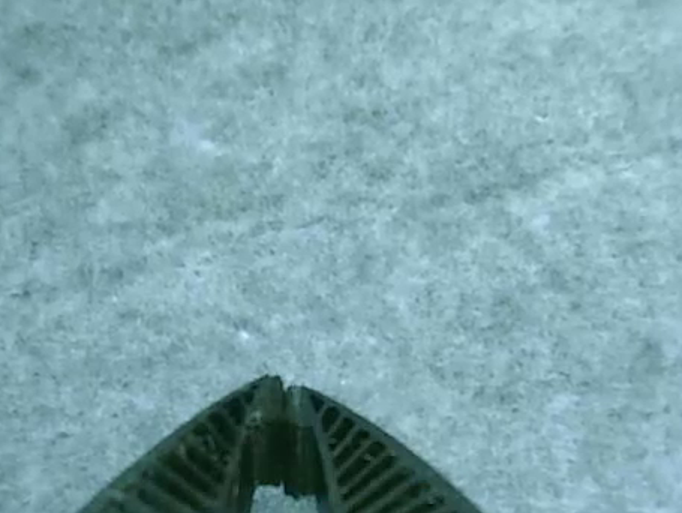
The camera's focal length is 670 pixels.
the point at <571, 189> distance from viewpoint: 14 cm
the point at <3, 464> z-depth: 13 cm
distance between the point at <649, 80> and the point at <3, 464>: 15 cm
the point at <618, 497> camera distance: 13 cm
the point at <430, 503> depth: 9 cm
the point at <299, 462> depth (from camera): 11 cm
